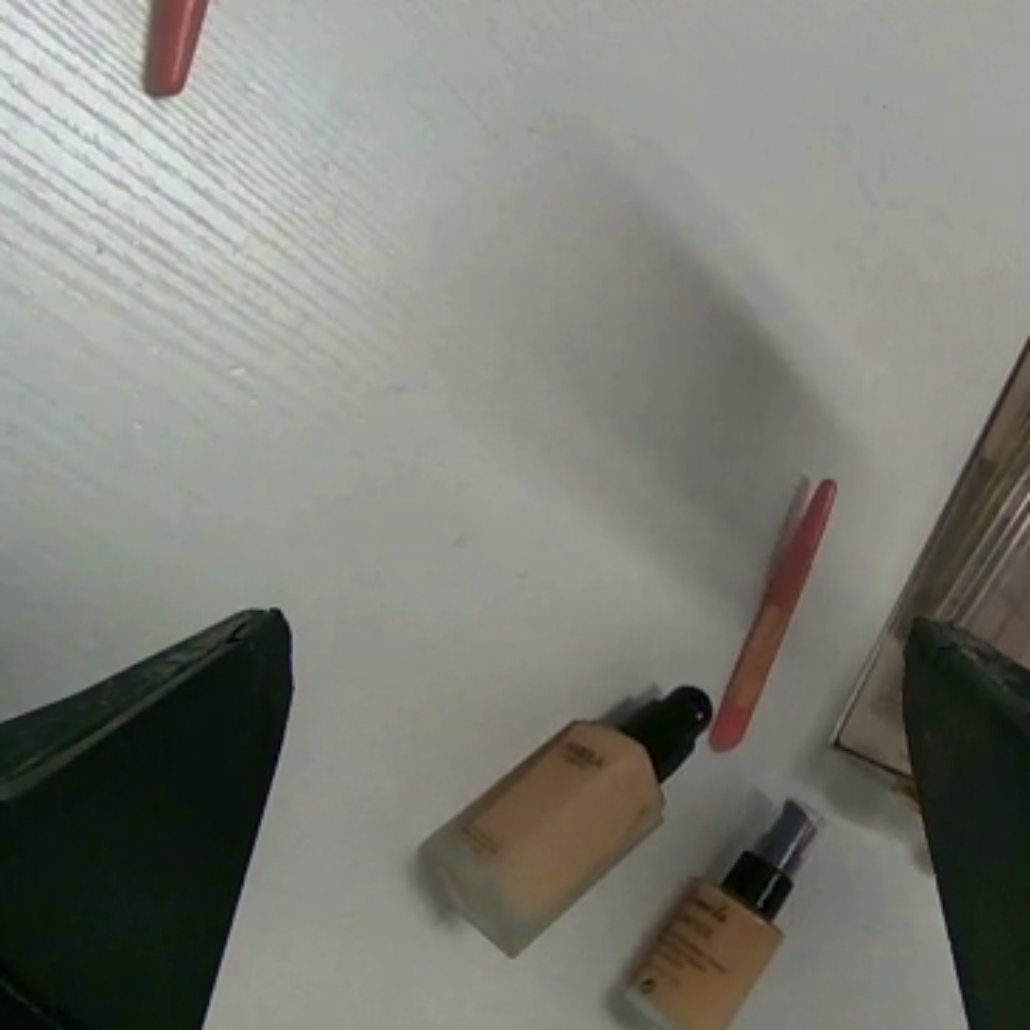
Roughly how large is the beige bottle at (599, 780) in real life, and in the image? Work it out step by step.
Actual size ≈ 10.2 cm
Edges: (461, 907), (697, 691)
Apparent size = √((697 − 461)² + (907 − 691)²) = 320 px
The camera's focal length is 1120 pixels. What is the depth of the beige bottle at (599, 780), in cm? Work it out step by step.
Depth = focal length × actual size / apparent size = 1120 × 10.2 / 320 = 35.7 cm
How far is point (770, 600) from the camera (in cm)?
41.0
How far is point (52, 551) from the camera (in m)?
0.252
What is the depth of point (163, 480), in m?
0.264
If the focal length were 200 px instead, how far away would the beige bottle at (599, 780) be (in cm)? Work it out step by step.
Depth = focal length × actual size / apparent size = 200 × 10.2 / 320 = 6.4 cm
